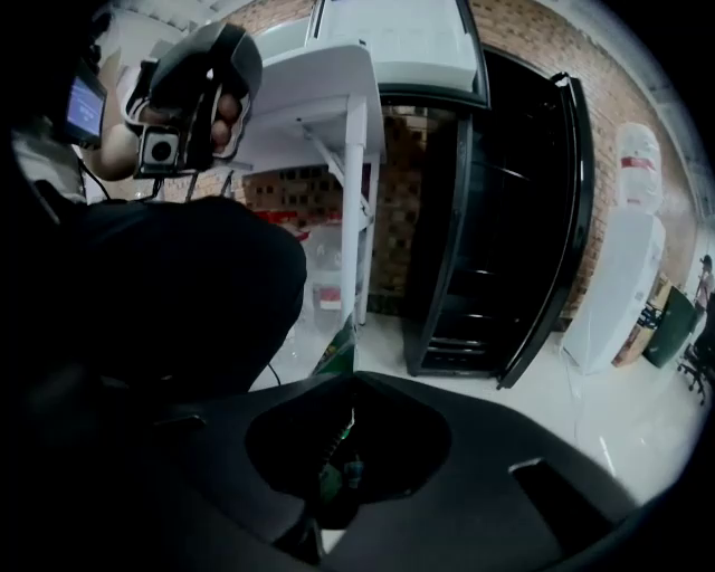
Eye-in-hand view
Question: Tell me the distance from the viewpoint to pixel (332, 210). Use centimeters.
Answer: 80.9

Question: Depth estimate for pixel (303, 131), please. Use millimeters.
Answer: 328

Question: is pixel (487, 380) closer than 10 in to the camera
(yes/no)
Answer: No.

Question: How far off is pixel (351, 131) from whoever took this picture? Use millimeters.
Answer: 235

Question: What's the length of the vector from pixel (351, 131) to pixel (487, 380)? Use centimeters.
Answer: 92.6

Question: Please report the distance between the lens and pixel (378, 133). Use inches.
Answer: 14.3

